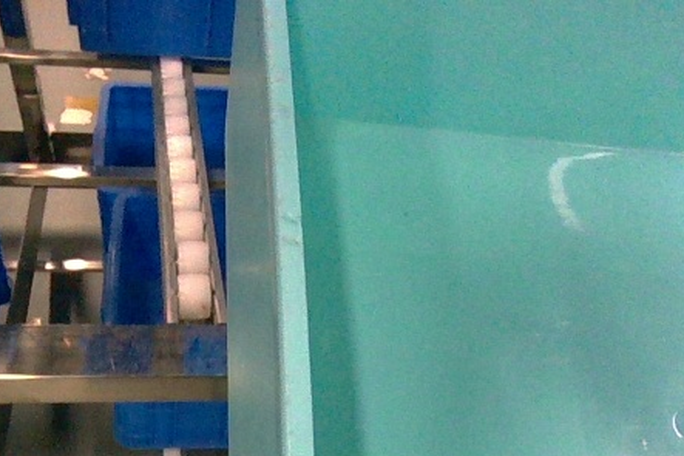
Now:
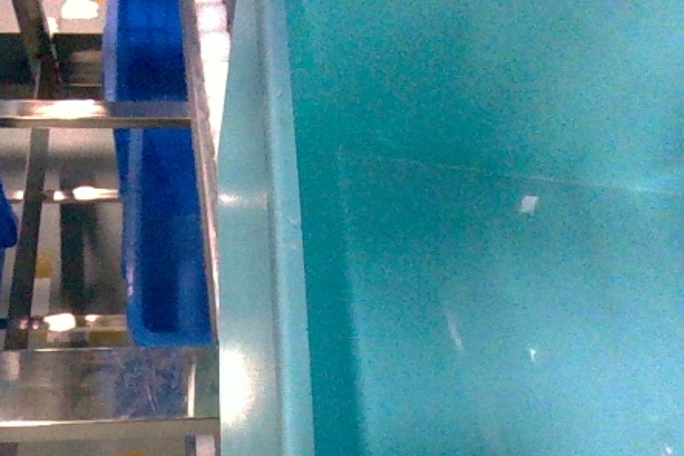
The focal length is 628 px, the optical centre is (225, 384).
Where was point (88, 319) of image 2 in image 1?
hidden
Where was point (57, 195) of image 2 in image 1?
[49, 265]
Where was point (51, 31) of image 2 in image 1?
[50, 131]
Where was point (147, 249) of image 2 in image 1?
[124, 300]
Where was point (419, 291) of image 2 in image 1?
hidden
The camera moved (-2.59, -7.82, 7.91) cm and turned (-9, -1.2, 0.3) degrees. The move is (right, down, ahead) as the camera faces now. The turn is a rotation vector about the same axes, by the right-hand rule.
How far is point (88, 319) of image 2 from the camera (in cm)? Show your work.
Same point in image 1: hidden, so can't triangulate
Depth by eye ≈ 80.8 cm
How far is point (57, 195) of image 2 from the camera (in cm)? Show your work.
Same point in image 1: (49, 265)
Lens distortion: small
Corrected for the turn = (49, 265) rotated by (9, 1.2, -0.3) degrees = (55, 161)
Shift in y = 161 - 195 = -34 px
Pixels from centre = 161 - 384 = -223 px
Depth = (focal length × move down - pixels from centre × move ahead) / shift = (628 × (-7.82) - (-223) × 7.91) / (-34) = (-4910.96 - (-1763.93)) / (-34) = -3147.03 / (-34) = 92.6 cm
